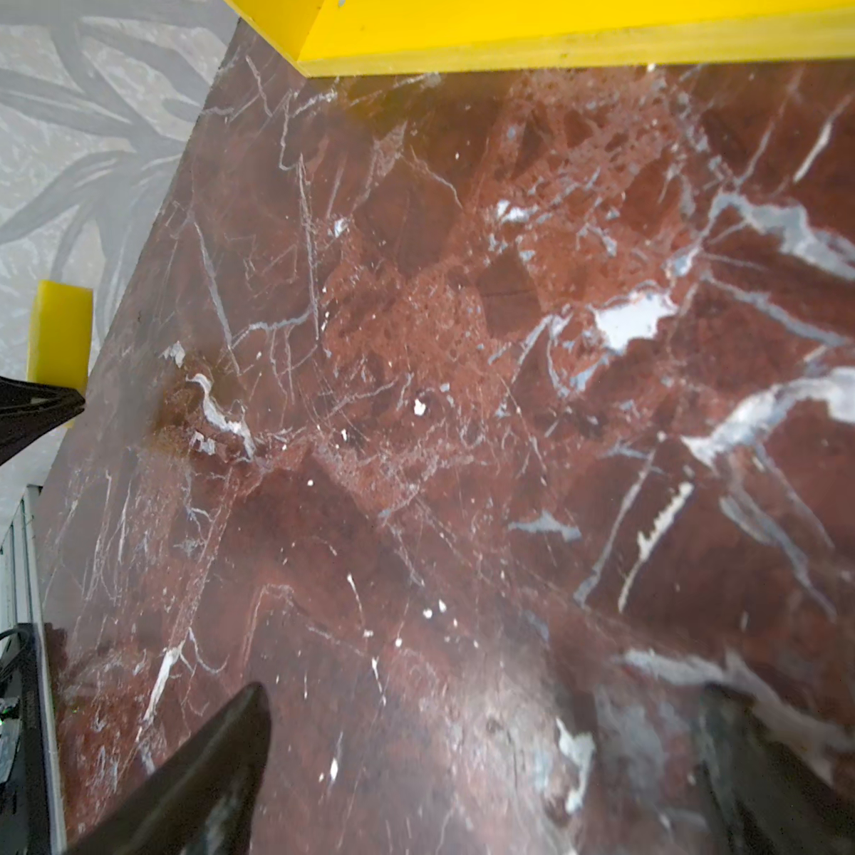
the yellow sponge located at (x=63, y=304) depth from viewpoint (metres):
0.343
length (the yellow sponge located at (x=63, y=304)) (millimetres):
69
